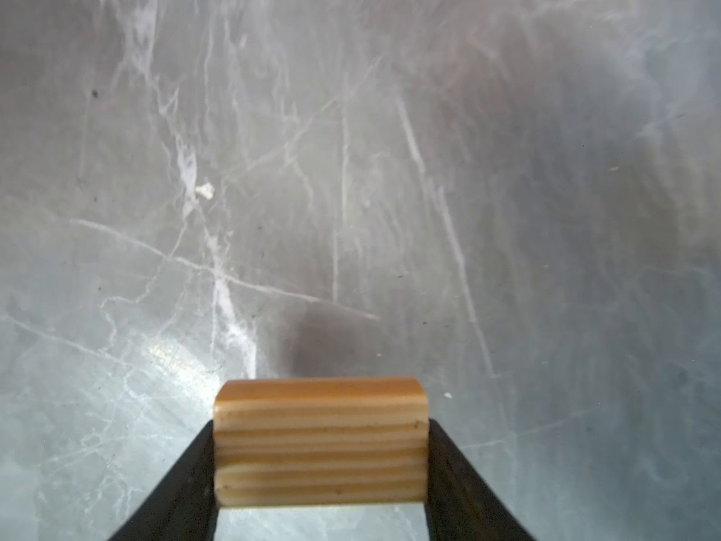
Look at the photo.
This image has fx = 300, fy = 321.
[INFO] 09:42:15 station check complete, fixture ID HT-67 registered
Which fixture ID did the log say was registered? Fixture ID HT-67
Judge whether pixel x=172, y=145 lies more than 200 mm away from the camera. no
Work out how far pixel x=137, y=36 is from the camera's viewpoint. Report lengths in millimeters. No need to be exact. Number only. 114
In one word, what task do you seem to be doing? Grasping
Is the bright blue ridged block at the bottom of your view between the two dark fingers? The ridged block is between the dark fingers, but it is tan and orange-brown, not blue.
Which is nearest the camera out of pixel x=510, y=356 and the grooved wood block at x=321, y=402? grooved wood block at x=321, y=402
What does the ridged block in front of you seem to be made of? It looks like it is made of wood.
